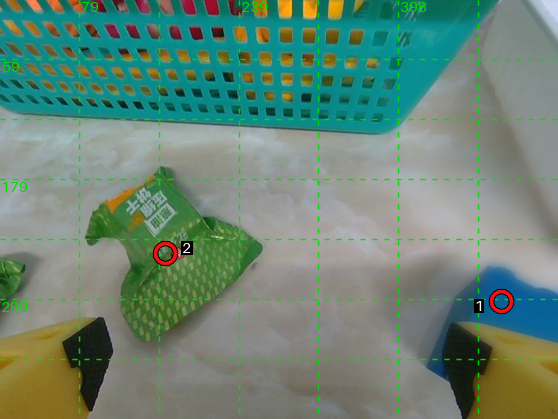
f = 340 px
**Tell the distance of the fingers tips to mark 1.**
3.4 inches

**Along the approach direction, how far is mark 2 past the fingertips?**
2.6 inches

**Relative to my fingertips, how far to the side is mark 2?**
2.0 inches to the left

